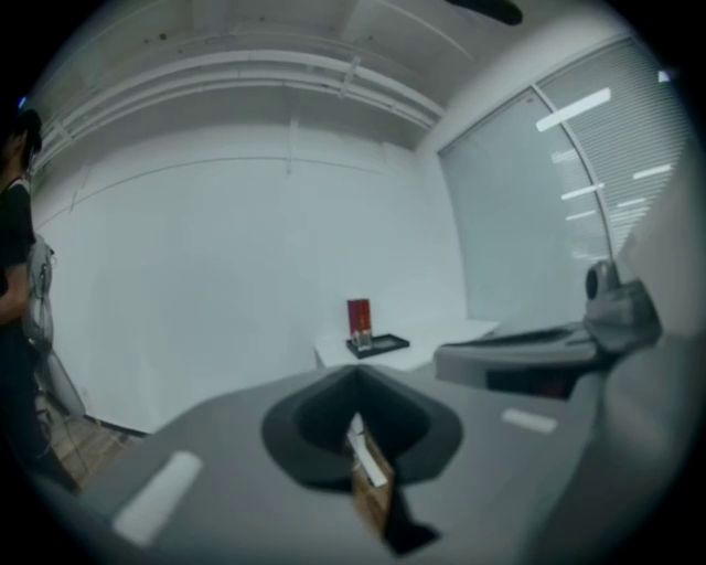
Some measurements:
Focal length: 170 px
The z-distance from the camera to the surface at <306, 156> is 109.8 cm.
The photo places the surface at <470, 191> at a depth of 108.6 cm.
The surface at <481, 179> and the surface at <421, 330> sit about 125.0 cm from each other.
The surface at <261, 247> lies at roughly 95.5 cm from the camera.
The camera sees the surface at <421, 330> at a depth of 109.1 cm.
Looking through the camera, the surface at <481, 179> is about 97.4 cm away.
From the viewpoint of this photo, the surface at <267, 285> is 95.6 cm away.
